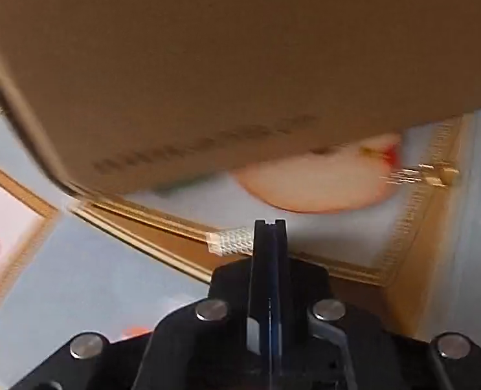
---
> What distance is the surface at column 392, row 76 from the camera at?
Roughly 12.4 cm
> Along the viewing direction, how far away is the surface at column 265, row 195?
Roughly 14.5 cm
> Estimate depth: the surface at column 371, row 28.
Roughly 10.3 cm
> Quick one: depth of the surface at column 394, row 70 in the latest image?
Roughly 12.2 cm
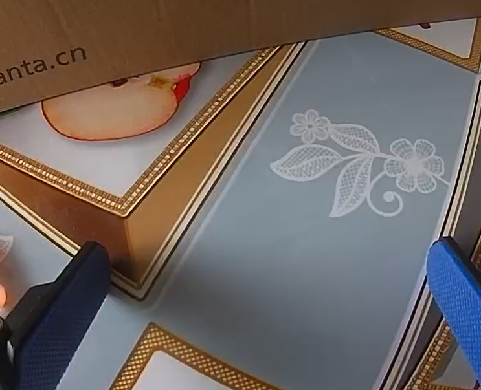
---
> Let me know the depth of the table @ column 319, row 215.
Roughly 12.5 cm
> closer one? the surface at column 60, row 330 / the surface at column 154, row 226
The surface at column 60, row 330
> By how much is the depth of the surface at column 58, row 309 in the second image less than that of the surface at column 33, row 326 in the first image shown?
3.3 cm
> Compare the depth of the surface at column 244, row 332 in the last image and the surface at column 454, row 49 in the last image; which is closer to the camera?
The surface at column 244, row 332 in the last image
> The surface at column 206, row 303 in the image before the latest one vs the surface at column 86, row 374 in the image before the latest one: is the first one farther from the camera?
Yes
